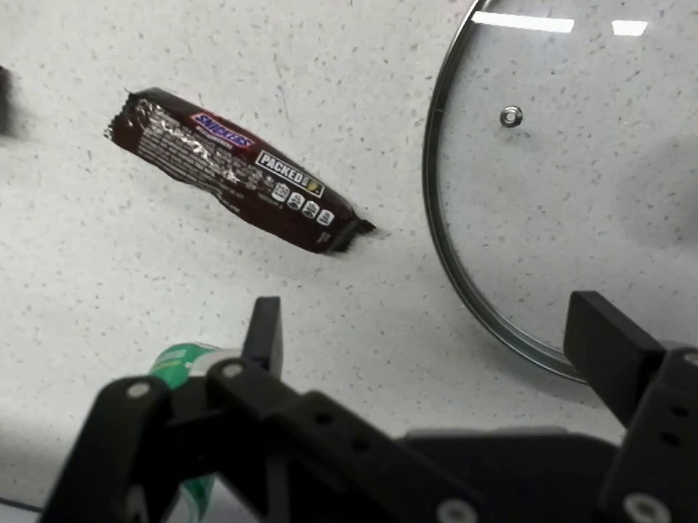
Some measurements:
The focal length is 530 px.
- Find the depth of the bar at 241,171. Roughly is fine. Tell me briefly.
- The depth is 0.26m.
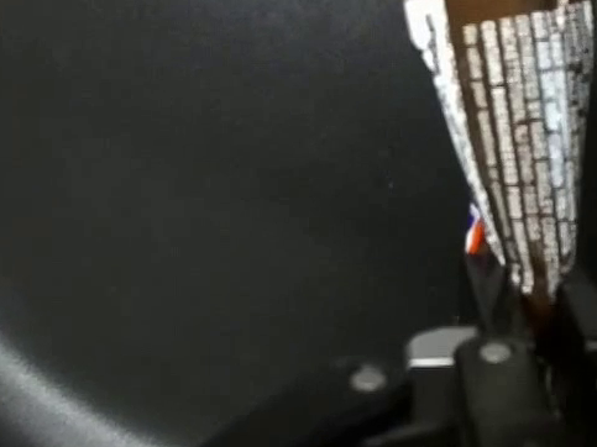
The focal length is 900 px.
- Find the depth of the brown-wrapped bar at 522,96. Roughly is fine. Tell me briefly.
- The depth is 0.14m.
